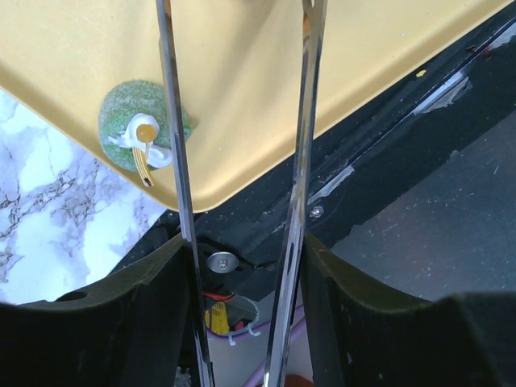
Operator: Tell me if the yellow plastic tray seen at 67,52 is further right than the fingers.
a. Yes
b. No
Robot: b. No
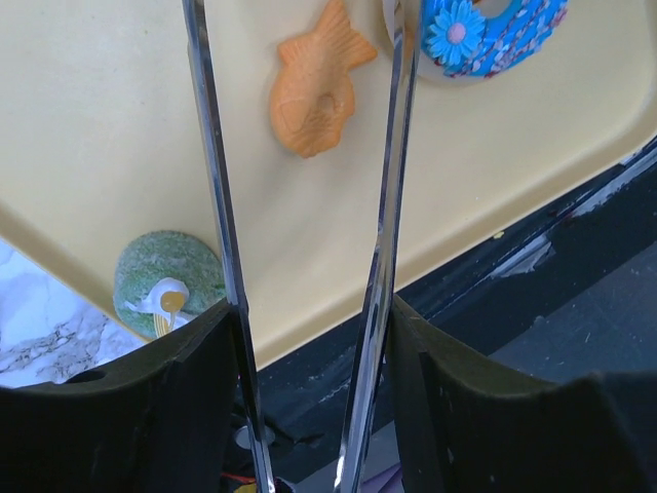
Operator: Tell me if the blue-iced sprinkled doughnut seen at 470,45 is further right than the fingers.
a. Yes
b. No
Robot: a. Yes
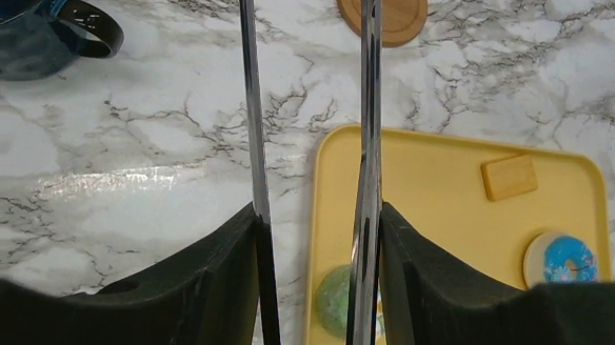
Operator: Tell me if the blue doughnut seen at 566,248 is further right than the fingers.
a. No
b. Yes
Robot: b. Yes
